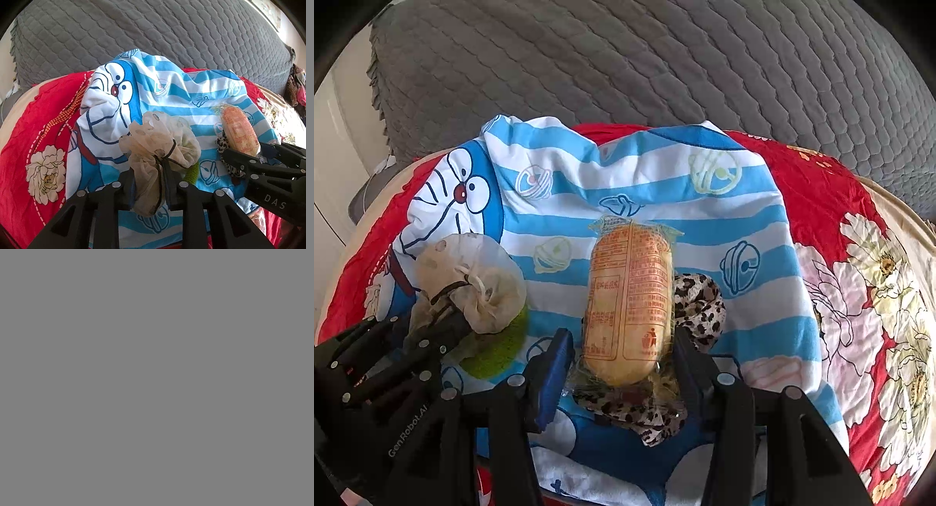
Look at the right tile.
From the camera, how far is the wrapped orange bread roll seen at x=629, y=295? (Unit: millimetres) A rough figure will do. Answer in JSON. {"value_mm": 104}
gripper aperture needed for the wrapped orange bread roll seen at x=629, y=295? (Unit: millimetres) A rough figure will do. Answer in JSON. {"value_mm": 41}
